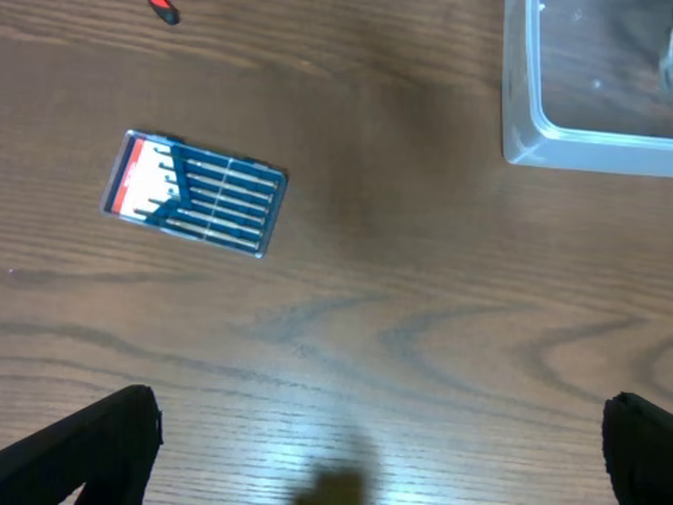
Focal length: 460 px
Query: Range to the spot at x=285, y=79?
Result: Depth: 39.0 centimetres.
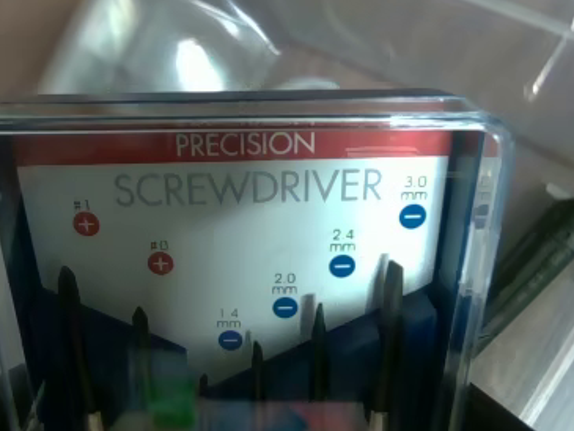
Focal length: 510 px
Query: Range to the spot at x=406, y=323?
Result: Depth: 7.8 centimetres.
